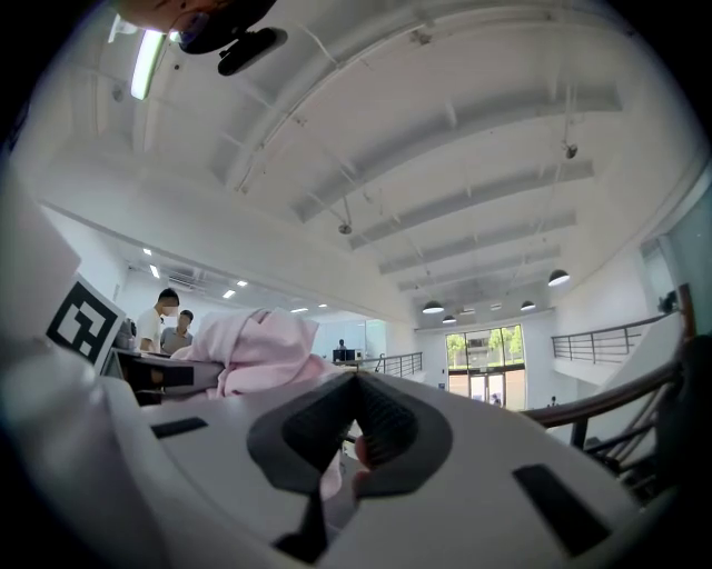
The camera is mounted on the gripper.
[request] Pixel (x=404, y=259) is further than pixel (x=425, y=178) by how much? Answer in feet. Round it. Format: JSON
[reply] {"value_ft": 8}
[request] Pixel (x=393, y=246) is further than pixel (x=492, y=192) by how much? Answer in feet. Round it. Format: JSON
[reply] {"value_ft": 6}
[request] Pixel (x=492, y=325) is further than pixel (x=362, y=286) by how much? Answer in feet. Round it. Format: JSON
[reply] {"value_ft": 3}
